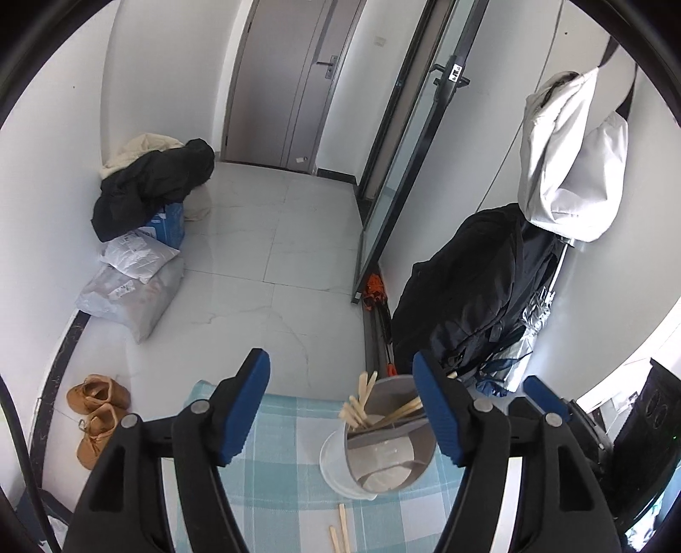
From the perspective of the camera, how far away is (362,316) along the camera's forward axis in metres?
1.13

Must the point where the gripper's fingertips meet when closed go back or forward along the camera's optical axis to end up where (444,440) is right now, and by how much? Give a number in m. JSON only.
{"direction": "back", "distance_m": 0.054}

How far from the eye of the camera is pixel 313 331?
1007 millimetres

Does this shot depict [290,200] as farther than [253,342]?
Yes

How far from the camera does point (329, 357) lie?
93.8 cm

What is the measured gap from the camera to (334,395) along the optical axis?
2.739 feet

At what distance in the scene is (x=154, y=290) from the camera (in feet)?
2.54

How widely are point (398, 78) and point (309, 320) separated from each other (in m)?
1.75

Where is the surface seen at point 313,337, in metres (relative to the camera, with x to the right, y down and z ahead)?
(-0.102, 0.180, 0.985)

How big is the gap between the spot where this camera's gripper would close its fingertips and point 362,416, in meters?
0.14

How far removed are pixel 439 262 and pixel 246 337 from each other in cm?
69.5

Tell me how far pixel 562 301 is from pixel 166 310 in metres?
1.19

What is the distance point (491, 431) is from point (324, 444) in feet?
1.03

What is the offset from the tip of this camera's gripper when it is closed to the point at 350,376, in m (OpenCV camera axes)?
(0.035, 0.275, 0.775)

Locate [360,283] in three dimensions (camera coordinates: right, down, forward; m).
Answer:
(0.085, -0.026, 1.090)

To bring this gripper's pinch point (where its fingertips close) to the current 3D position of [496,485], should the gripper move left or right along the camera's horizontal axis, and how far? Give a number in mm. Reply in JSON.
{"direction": "right", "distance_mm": 41}

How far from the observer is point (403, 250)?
1056mm

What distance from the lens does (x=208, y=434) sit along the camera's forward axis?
67 millimetres

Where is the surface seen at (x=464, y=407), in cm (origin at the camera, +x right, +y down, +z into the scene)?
(4.4, 4.2, 7.9)

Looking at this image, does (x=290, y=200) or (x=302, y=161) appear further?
(x=302, y=161)

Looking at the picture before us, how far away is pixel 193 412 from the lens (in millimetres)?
72

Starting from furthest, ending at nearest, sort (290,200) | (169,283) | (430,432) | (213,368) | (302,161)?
(302,161) → (290,200) → (169,283) → (213,368) → (430,432)

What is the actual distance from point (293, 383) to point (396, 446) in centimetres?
62.3

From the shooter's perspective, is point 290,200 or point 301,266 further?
point 290,200

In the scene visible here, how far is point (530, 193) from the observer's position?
272mm

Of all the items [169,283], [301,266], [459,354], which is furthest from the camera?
[301,266]

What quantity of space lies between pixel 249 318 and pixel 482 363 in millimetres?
814
